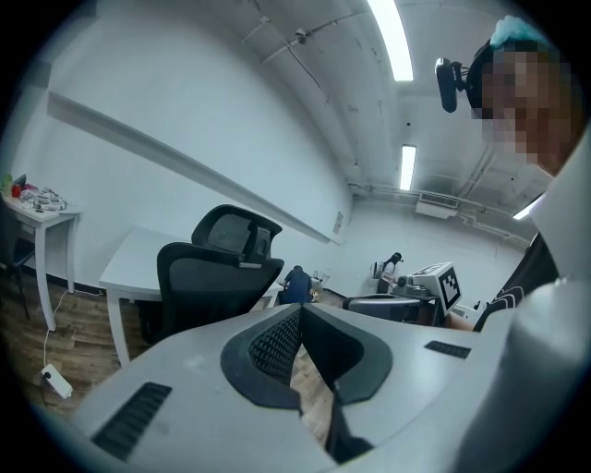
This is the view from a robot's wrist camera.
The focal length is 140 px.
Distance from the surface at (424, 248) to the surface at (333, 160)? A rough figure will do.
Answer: 2.8 meters
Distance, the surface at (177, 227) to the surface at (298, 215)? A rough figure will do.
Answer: 1.6 meters
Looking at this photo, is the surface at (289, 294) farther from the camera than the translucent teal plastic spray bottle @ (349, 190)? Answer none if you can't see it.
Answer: none
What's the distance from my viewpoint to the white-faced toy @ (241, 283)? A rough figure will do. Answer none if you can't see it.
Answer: none
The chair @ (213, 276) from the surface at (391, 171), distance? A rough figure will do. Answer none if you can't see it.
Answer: 3.4 meters
